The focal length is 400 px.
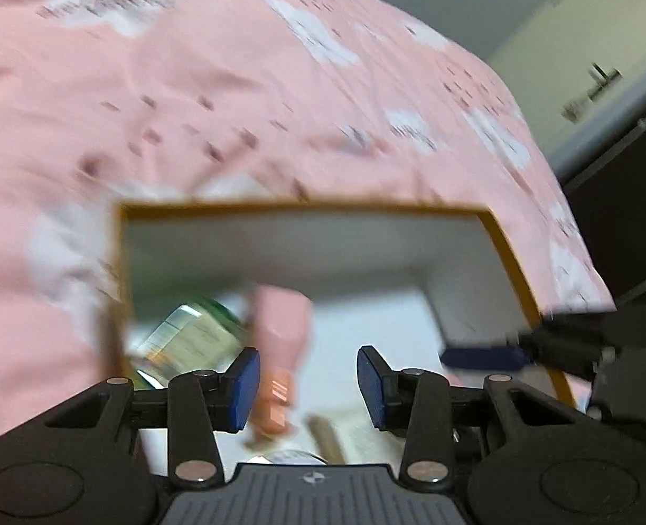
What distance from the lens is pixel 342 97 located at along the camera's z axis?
525 mm

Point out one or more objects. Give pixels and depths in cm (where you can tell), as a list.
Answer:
- pink bottle (282, 327): 26.3 cm
- pink bedspread (100, 84): 30.6 cm
- open cardboard box (511, 248)
- green bottle (195, 333): 24.7 cm

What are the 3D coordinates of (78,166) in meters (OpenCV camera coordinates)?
(-0.166, -0.066, 0.225)

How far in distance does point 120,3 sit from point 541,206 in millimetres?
877

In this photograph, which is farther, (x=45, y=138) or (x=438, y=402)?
(x=45, y=138)

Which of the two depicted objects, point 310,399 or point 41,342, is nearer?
point 41,342

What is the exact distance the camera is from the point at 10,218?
0.191 meters

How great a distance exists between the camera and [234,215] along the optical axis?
0.218 metres

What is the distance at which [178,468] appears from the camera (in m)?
0.060

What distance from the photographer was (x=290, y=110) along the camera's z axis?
1.395 feet

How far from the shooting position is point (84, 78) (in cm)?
29.5

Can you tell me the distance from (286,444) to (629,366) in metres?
0.222

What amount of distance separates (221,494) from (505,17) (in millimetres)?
2772

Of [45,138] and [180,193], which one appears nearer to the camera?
[45,138]

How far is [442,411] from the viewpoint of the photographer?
0.082 meters

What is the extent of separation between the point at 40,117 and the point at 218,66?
225 millimetres

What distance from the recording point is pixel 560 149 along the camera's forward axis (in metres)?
1.874

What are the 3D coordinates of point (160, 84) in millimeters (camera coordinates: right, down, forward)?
(-172, -190, 364)
